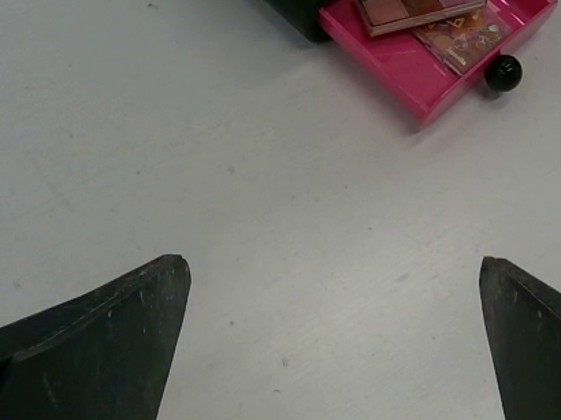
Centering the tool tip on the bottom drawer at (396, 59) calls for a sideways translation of 0.042 m right.
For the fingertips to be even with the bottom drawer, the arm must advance 0.309 m.
